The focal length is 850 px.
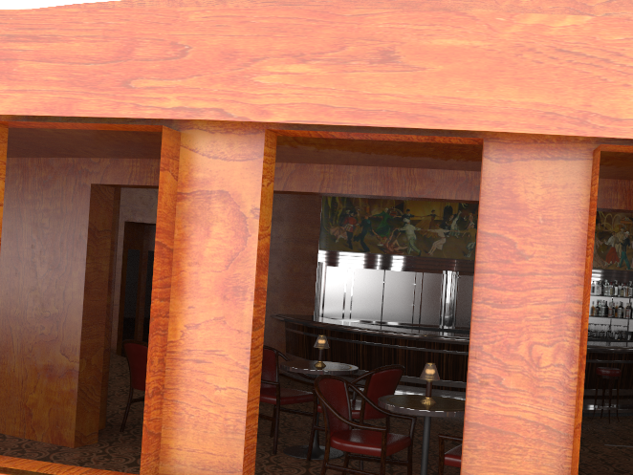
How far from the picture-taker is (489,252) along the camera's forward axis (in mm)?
3261

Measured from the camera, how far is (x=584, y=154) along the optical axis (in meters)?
3.21

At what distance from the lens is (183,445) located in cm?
352

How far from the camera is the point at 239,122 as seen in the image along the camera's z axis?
3519 mm

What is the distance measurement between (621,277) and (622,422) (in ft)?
13.0

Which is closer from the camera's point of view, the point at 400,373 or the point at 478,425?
the point at 478,425

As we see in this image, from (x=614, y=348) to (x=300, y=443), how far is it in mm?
6582

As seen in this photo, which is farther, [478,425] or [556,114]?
[478,425]

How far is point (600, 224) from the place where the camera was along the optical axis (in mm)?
15018

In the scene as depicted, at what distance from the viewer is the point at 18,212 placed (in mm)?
7077

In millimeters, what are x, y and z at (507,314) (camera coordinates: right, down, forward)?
(740, 300, 3239)

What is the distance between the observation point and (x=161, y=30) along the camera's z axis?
3395 millimetres

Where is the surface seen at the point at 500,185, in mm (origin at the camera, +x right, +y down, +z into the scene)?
(715, -201, 3267)

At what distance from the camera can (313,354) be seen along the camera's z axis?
45.3ft

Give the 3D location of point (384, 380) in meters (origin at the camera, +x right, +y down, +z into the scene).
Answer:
(0.52, 1.10, 6.43)

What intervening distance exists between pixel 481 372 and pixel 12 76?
7.35ft

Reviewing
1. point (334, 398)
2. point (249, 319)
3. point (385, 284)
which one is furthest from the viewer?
point (385, 284)

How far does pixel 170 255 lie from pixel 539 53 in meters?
1.67

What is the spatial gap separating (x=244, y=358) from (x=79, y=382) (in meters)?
3.62

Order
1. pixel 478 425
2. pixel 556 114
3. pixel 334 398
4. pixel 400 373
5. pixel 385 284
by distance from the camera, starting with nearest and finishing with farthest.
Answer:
pixel 556 114 < pixel 478 425 < pixel 334 398 < pixel 400 373 < pixel 385 284

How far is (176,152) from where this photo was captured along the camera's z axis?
3.55 metres

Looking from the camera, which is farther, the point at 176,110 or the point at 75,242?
the point at 75,242

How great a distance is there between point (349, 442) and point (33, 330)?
3.01 meters
